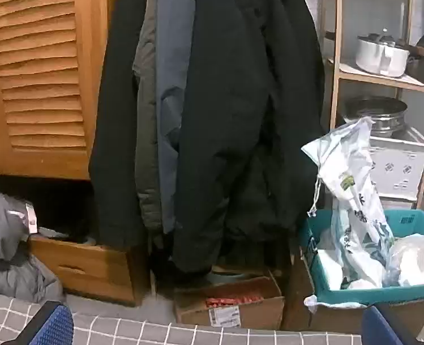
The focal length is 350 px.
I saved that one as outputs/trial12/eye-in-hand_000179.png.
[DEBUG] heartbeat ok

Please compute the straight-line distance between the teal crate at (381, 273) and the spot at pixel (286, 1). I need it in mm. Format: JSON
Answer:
{"answer_mm": 687}
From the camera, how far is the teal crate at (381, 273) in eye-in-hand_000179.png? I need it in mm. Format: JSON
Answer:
{"answer_mm": 651}
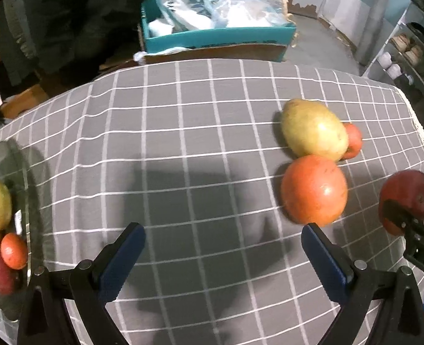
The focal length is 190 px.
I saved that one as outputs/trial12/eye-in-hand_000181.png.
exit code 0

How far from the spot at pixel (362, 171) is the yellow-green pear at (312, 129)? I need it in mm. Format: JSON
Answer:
{"answer_mm": 131}
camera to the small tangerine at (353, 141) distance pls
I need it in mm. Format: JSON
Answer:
{"answer_mm": 172}
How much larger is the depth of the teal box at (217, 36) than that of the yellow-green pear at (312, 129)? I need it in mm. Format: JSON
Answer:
{"answer_mm": 163}
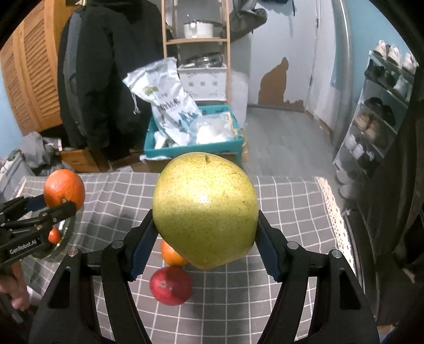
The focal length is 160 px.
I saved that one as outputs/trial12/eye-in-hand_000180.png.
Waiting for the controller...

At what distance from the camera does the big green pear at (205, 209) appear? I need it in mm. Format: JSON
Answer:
{"answer_mm": 83}
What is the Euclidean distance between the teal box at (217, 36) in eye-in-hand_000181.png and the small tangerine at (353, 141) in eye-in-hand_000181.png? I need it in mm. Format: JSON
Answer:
{"answer_mm": 318}
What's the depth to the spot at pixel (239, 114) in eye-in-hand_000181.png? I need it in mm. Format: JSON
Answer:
{"answer_mm": 211}
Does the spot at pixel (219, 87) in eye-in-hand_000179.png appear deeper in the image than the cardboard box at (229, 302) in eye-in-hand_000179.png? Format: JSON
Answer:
{"answer": false}
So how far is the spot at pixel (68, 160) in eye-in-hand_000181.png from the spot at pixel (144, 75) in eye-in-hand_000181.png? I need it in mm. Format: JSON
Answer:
{"answer_mm": 136}
